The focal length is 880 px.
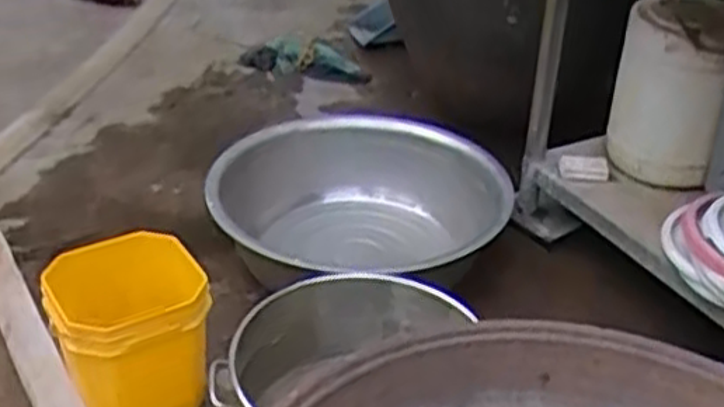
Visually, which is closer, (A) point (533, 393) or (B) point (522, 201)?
(A) point (533, 393)

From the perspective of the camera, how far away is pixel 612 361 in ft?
3.878

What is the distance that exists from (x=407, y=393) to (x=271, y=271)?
2.306 ft

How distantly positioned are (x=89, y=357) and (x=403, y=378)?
0.534 m

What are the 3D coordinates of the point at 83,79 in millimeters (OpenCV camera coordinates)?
(-791, -353, 2500)

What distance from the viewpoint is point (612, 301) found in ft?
6.693

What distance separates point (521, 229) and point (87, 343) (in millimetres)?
1055

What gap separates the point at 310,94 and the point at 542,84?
2.681ft

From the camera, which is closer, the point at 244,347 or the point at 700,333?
the point at 244,347

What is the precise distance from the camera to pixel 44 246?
2003mm

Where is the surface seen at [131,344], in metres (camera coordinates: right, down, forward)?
(-0.362, 0.221, 1.385)

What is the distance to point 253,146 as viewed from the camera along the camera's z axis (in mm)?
2017

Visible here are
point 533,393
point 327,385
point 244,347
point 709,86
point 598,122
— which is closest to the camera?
point 327,385

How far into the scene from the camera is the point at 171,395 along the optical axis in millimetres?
1503

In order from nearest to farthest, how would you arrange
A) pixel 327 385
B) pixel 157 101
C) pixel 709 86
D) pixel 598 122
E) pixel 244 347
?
pixel 327 385, pixel 244 347, pixel 709 86, pixel 598 122, pixel 157 101

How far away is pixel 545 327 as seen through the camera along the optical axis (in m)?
1.196

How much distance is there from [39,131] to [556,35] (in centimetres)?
130.3

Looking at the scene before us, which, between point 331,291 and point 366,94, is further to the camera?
point 366,94

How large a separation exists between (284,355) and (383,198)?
64.3 cm

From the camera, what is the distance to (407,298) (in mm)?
1462

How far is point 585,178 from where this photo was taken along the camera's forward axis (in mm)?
1905

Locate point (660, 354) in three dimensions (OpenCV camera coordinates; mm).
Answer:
(401, 203, 1175)

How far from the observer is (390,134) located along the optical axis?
6.562ft
